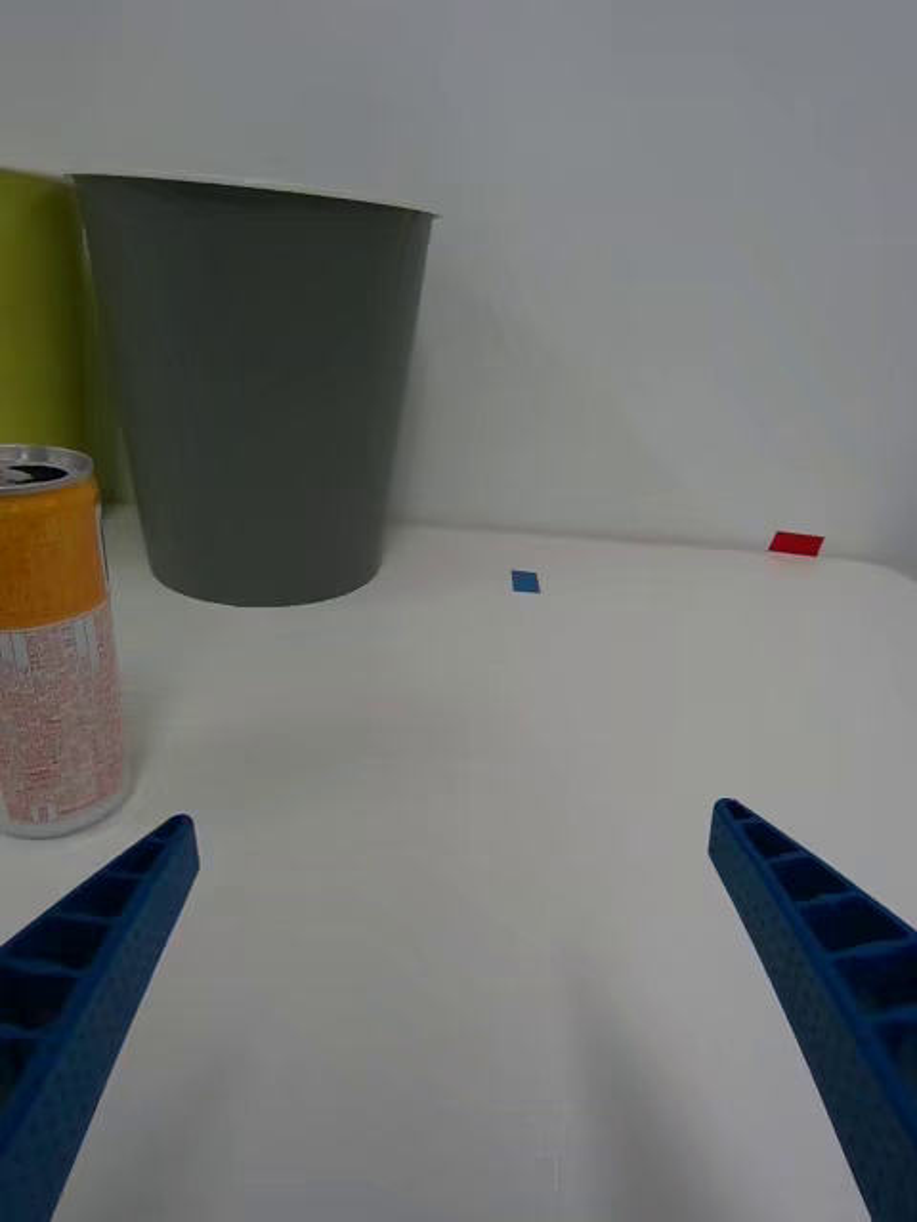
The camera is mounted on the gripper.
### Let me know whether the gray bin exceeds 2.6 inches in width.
Yes

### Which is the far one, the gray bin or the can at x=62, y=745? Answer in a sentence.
That's the gray bin.

